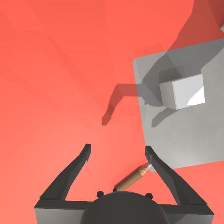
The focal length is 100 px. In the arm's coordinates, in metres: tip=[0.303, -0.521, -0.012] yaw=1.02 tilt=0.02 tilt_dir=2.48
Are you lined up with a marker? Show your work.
Marker: pixel (131, 179)
Where the gripper would land: (116, 136)
Offset right in the picture ≈ 0.036 m
Offset up in the picture ≈ -0.091 m
Picture right, in the arm's axes = (cos(yaw), sin(yaw)) = (cos(1.02), sin(1.02)) = (0.523, 0.852)
Picture up, in the arm's axes = (-sin(yaw), cos(yaw)) = (-0.852, 0.523)
Move = offset right × picture right + offset up × picture up = 0.036 × (0.523, 0.852) + (-0.091) × (-0.852, 0.523) = (0.096, -0.017) m
New position = tip + move = (0.303, -0.521) + (0.096, -0.017) = (0.399, -0.538) m
Length of the move = √(0.096² + (-0.017)²) = 0.097 m
Lined up (within 0.02 m)? 0.097 ≥ 0.02, so no
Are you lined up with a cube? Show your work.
Cube: pixel (183, 92)
Where the gripper would land: (116, 136)
Offset right in the picture ≈ 0.093 m
Offset up in the picture ≈ 0.093 m
Picture right, in the arm's axes = (cos(yaw), sin(yaw)) = (cos(1.02), sin(1.02)) = (0.523, 0.852)
Picture up, in the arm's axes = (-sin(yaw), cos(yaw)) = (-0.852, 0.523)
Move = offset right × picture right + offset up × picture up = 0.093 × (0.523, 0.852) + 0.093 × (-0.852, 0.523) = (-0.031, 0.128) m
New position = tip + move = (0.303, -0.521) + (-0.031, 0.128) = (0.272, -0.393) m
Length of the move = √((-0.031)² + 0.128²) = 0.132 m
Lined up (within 0.02 m)? 0.132 ≥ 0.02, so no
